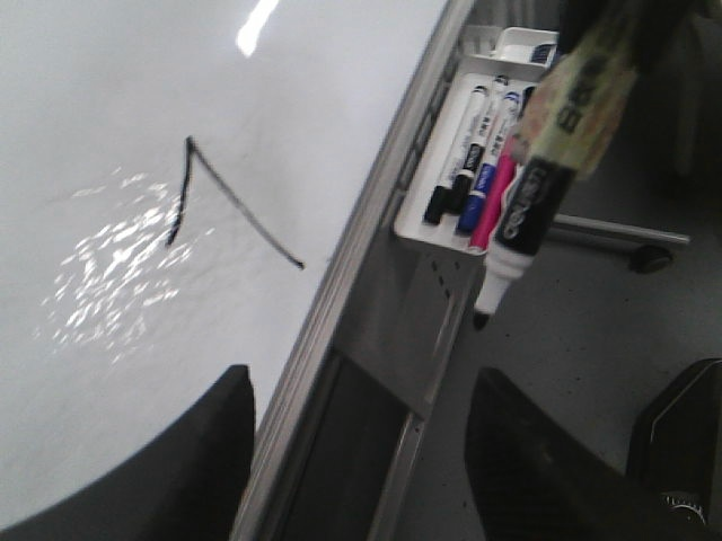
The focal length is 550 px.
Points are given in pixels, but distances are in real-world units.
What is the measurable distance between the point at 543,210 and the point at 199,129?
185mm

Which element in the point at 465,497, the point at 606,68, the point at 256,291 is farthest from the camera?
the point at 465,497

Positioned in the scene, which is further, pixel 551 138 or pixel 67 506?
pixel 551 138

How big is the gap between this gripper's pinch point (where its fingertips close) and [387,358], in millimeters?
405

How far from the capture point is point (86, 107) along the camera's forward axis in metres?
0.254

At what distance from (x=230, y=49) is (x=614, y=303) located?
966 mm

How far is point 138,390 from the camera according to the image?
254 mm

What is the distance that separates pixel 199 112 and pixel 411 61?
14.3 cm

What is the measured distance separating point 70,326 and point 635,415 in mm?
975

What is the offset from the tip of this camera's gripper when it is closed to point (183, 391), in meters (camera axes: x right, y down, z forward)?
(-0.084, 0.035, 0.147)

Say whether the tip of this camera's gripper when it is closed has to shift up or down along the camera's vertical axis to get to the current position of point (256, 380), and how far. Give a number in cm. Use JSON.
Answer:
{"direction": "down", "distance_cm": 3.4}

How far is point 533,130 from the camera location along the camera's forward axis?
0.547 ft

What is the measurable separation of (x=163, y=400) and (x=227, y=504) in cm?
18.0

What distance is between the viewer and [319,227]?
0.309 metres

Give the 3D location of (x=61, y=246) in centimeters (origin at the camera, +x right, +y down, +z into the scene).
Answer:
(-13.0, -0.1, 24.3)

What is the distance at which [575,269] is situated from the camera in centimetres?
111.1

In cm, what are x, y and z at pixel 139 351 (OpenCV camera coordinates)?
(-10.2, 4.7, 25.5)

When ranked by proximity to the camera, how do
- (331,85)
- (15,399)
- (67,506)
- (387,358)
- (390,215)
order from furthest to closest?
1. (387,358)
2. (390,215)
3. (331,85)
4. (15,399)
5. (67,506)

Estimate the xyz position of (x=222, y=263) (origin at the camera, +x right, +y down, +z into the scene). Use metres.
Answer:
(-0.070, 0.008, 0.280)

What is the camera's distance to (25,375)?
230 mm

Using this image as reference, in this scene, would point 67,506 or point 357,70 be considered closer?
point 67,506

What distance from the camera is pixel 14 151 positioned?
0.776 feet

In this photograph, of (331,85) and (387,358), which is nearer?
(331,85)

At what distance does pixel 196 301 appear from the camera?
0.271 m

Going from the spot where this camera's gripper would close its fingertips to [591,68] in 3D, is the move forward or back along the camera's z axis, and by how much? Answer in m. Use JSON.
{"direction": "forward", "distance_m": 0.035}

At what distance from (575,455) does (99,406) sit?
222 millimetres

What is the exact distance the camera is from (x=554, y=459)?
0.079 metres
